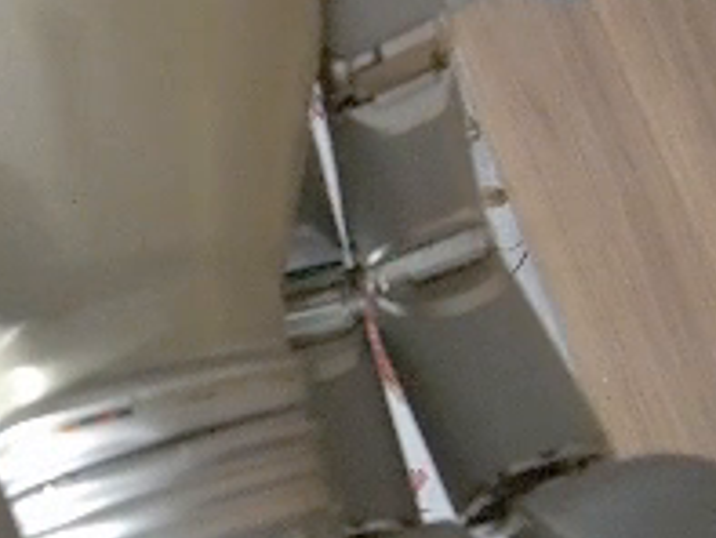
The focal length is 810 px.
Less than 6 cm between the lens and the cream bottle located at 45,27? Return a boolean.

false

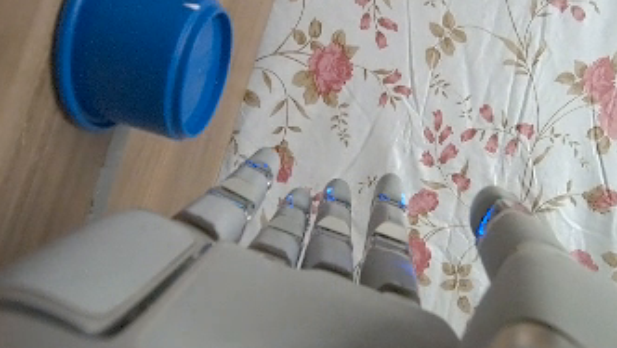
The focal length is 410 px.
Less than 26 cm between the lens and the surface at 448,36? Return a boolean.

false

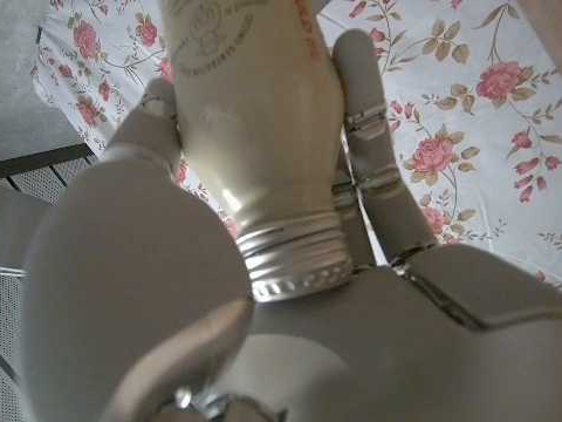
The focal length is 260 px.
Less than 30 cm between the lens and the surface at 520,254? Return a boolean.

false

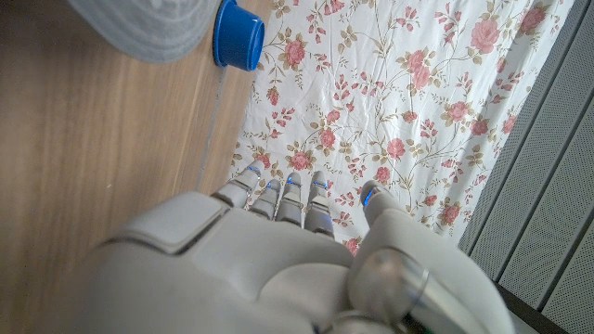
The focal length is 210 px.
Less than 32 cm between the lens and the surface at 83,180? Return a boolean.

true

